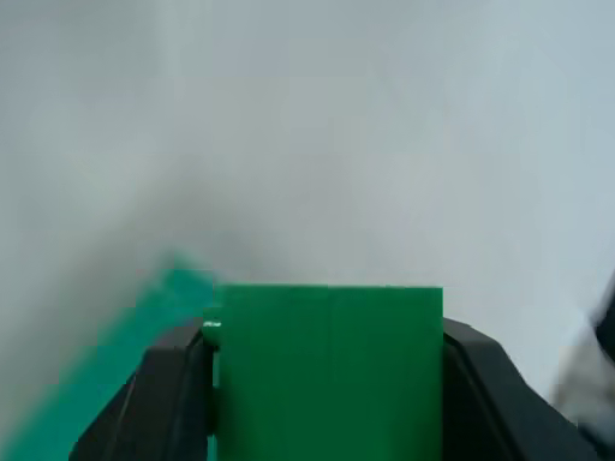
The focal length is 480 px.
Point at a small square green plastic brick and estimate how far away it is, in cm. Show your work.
Location: (328, 375)
Edges: (219, 378), (441, 381)
Apparent size = √((441 − 219)² + (381 − 378)²) = 222 px
True size ≈ 3.8 cm
Depth = focal length × true size / apparent size = 480 × 3.8 / 222 = 8.2 cm
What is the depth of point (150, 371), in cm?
7.4
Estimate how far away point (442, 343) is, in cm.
8.1
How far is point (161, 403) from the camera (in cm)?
6.7
